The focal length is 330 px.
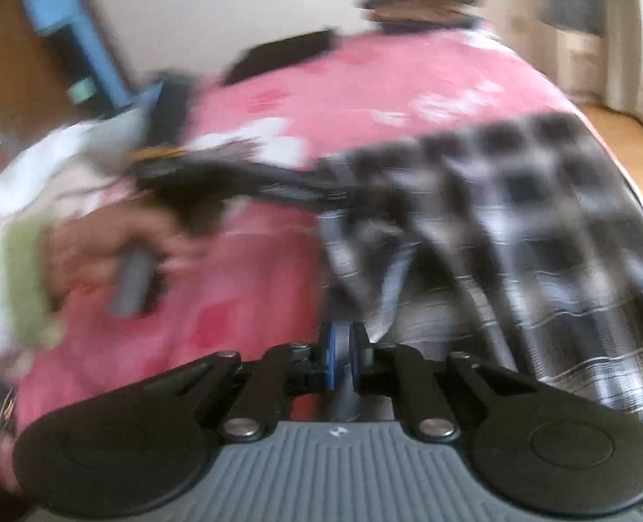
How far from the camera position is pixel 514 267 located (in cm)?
18.2

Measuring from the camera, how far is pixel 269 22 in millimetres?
1444

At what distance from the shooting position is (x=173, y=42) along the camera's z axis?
5.181 ft

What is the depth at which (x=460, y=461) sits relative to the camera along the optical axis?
47 millimetres

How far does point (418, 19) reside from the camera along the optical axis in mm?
582

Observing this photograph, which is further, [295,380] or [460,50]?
[460,50]

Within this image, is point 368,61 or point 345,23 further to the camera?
point 345,23

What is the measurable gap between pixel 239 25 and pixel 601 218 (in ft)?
6.372

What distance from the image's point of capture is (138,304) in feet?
0.639

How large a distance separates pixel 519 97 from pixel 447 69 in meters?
0.138

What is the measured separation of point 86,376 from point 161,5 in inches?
84.07

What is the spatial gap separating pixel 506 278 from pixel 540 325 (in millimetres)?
37

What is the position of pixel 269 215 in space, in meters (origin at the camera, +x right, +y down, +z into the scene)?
(-0.047, -0.041, 0.294)

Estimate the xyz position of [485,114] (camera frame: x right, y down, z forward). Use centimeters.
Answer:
(17.9, -16.2, 30.9)

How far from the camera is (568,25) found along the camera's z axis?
2.972 ft

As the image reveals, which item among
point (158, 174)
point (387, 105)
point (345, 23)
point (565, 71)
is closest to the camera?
point (158, 174)

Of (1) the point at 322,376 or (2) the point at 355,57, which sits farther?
(2) the point at 355,57

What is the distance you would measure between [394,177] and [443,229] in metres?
0.071

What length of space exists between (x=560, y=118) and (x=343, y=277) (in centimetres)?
26.3

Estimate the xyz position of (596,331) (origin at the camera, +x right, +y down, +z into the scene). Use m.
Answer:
(0.154, 0.041, 0.137)

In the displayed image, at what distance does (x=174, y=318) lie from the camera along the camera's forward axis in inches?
9.71

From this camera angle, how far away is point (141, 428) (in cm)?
5.3

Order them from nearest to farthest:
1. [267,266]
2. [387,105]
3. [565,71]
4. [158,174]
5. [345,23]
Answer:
[158,174]
[267,266]
[387,105]
[565,71]
[345,23]
